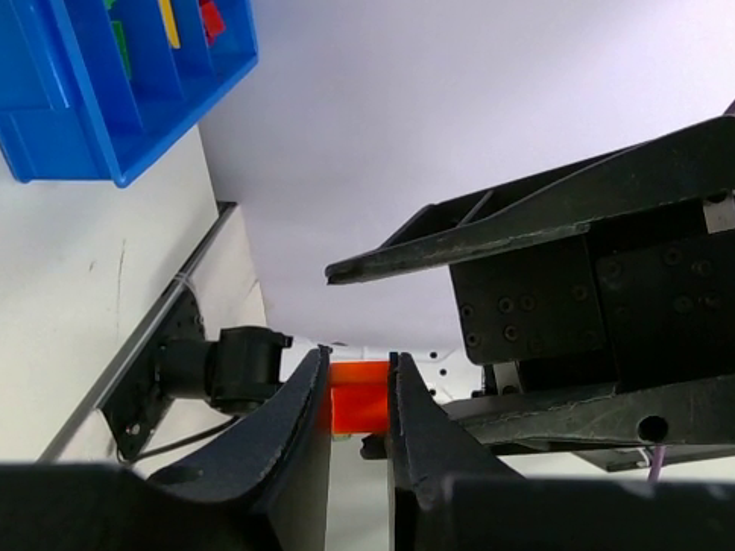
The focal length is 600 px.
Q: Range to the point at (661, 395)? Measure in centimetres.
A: 16.0 centimetres.
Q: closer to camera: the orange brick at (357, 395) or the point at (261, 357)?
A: The orange brick at (357, 395).
